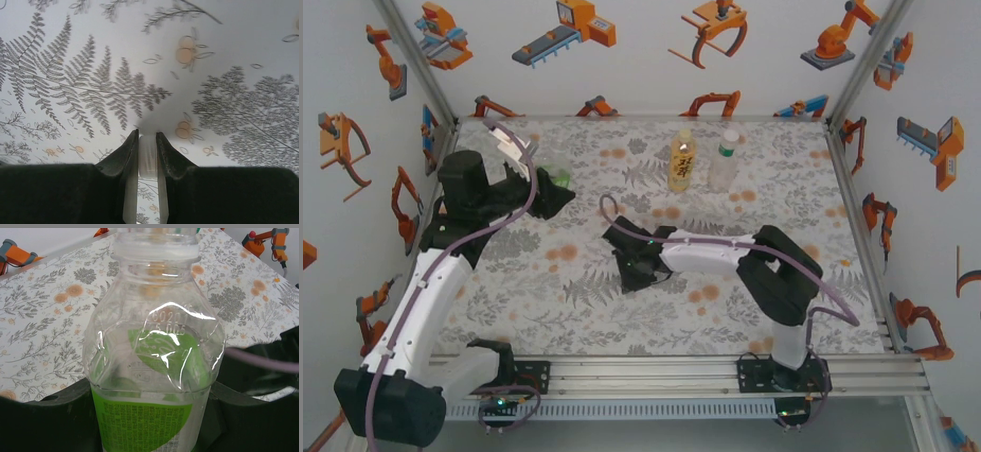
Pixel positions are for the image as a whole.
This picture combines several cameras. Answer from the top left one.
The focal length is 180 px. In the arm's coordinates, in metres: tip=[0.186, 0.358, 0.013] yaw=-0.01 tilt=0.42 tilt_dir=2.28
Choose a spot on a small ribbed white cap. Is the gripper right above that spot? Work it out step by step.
Small ribbed white cap: pixel (148, 156)
Going straight down, the gripper lands at: (148, 134)
Error right in the image ≈ 0.004 m
Error up in the image ≈ -0.011 m
Image right, in the arm's axes = (cos(yaw), sin(yaw)) = (cos(-0.01), sin(-0.01)) = (1.000, -0.010)
Image up, in the arm's axes = (-sin(yaw), cos(yaw)) = (0.010, 1.000)
Move = error right × image right + error up × image up = 0.004 × (1.000, -0.010) + (-0.011) × (0.010, 1.000) = (0.004, -0.011) m
Goal = tip + move = (0.186, 0.358) + (0.004, -0.011) = (0.190, 0.347) m
Distance to move = √(0.004² + (-0.011)²) = 0.012 m
Lined up (within 0.02 m)? 0.012 < 0.02, so yes
